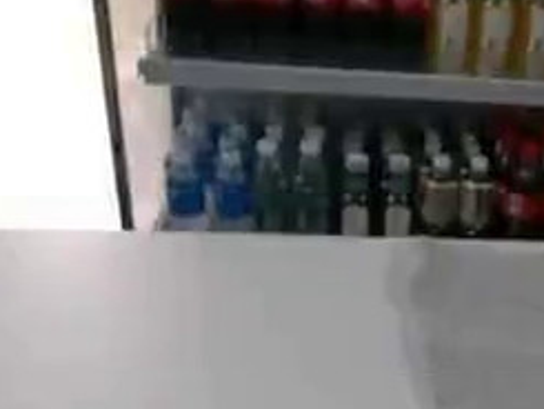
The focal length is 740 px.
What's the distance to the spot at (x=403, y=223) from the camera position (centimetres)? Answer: About 127.2 cm.
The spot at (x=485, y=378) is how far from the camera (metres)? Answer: About 0.349 m.
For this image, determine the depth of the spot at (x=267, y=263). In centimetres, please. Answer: 46.7 cm.
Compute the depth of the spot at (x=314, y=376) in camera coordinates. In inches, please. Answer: I'd say 14.1 in.
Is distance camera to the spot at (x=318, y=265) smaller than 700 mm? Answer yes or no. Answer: yes
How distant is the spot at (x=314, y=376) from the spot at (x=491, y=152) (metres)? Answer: 1.030 m
